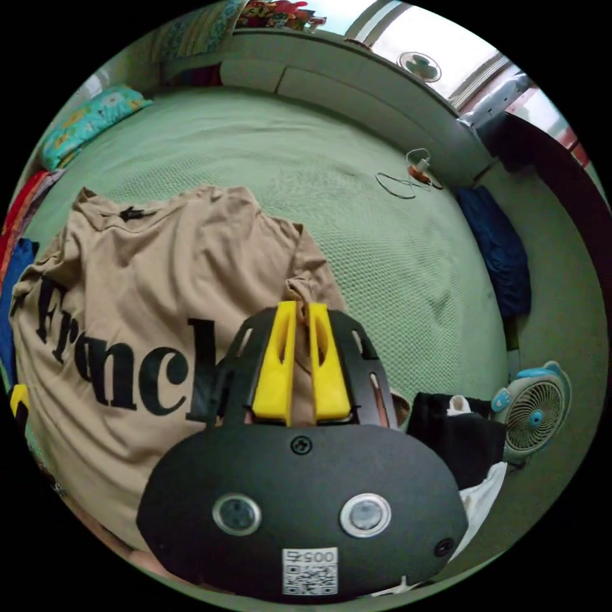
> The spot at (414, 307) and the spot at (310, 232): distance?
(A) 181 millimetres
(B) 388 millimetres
(A) 181 millimetres
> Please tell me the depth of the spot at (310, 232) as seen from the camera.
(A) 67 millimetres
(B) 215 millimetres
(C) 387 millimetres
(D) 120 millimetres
(B) 215 millimetres
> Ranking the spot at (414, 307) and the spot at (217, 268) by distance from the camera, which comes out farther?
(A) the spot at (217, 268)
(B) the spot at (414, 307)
(B) the spot at (414, 307)
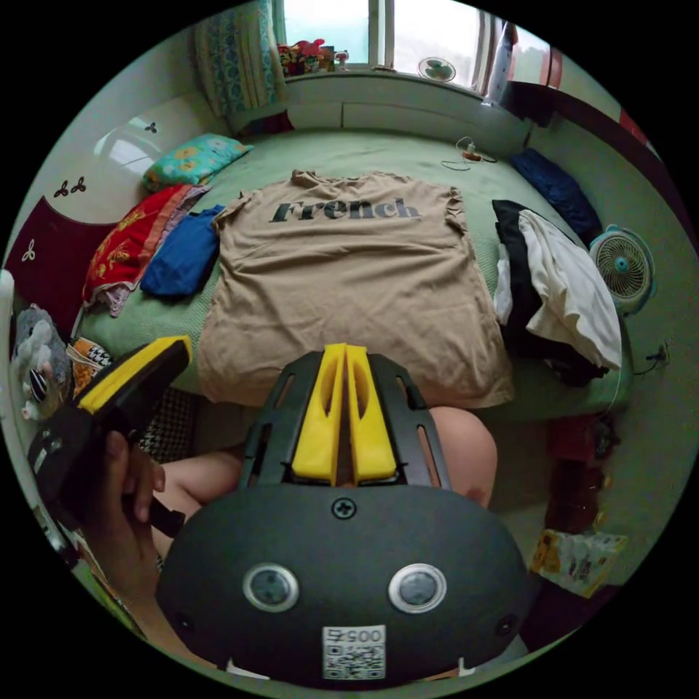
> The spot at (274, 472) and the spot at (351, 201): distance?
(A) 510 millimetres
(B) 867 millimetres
(A) 510 millimetres
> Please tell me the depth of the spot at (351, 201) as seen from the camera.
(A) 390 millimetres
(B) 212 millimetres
(A) 390 millimetres
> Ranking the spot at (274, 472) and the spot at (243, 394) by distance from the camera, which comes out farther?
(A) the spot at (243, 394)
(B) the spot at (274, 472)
(A) the spot at (243, 394)
